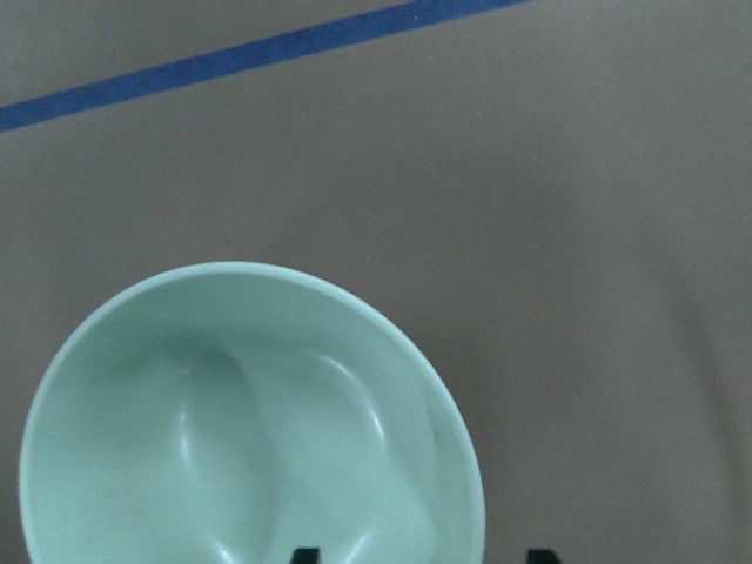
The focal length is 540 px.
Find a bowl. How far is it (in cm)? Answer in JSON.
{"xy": [236, 414], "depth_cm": 19.7}
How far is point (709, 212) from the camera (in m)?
0.18
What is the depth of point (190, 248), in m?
0.21
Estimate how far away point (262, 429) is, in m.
0.20
